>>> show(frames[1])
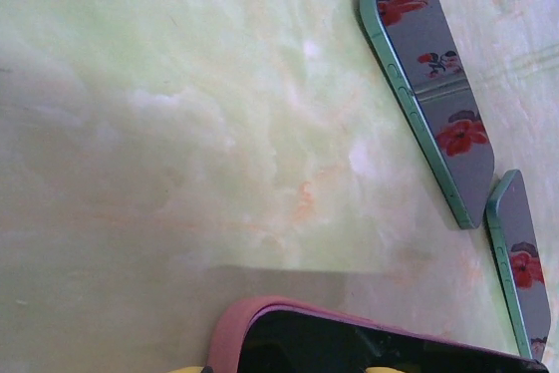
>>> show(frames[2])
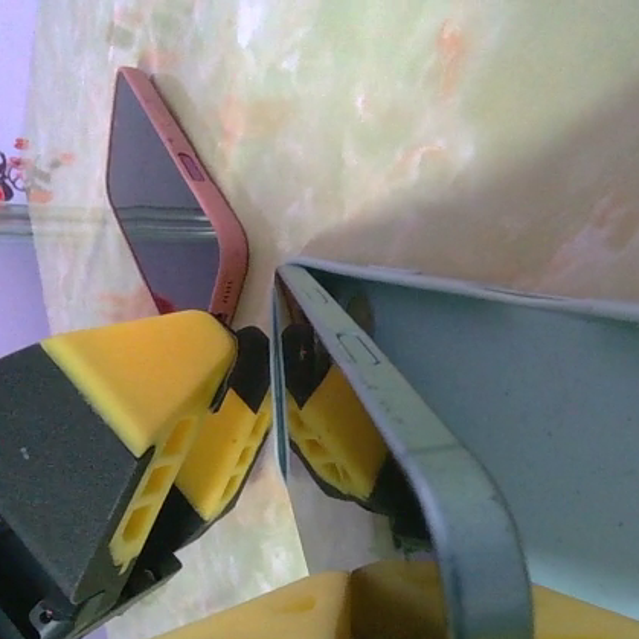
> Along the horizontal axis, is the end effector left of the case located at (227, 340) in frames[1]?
no
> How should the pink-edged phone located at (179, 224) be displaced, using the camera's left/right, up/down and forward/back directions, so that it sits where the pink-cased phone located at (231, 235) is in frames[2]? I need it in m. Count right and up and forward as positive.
+0.029, -0.011, -0.028
